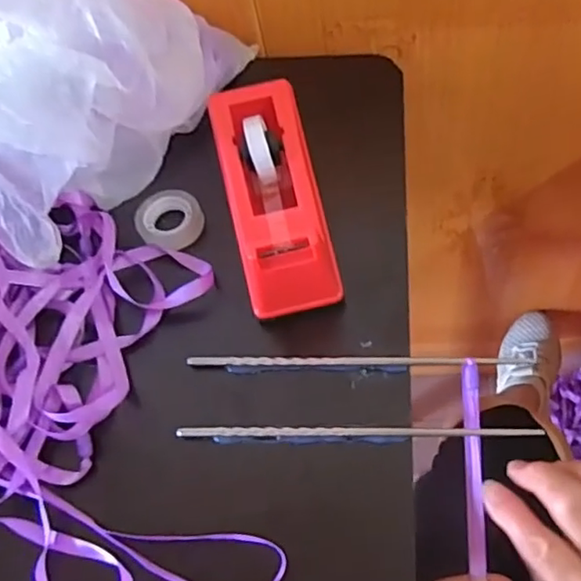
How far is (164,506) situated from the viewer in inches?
14.56

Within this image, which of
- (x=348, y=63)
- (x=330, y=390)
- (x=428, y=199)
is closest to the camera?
(x=330, y=390)

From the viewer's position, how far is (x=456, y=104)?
0.616m

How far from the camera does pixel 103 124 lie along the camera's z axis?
420 millimetres

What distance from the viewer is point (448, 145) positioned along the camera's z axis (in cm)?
65.2

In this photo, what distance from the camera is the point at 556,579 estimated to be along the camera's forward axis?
292mm

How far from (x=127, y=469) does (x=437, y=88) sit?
44.8 cm

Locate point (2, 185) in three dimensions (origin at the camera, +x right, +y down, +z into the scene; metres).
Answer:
(-0.163, -0.057, 0.386)

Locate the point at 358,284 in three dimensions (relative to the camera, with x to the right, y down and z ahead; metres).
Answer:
(0.082, -0.004, 0.693)

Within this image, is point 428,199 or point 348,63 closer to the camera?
point 348,63

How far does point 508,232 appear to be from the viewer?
832 mm

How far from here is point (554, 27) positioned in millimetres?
542

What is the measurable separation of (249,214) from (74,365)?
6.12 inches

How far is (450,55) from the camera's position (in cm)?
56.9

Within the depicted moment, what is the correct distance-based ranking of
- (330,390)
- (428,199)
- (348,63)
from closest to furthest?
(330,390) < (348,63) < (428,199)

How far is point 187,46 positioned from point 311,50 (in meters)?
0.143

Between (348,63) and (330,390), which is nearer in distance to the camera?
(330,390)

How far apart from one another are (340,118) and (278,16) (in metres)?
0.123

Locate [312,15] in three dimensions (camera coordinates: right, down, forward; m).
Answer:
(0.025, -0.233, 0.554)

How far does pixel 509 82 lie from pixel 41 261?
453 mm

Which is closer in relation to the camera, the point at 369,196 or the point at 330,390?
the point at 330,390

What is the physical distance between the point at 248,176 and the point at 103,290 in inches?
5.17

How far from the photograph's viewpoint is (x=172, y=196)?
48.2 cm
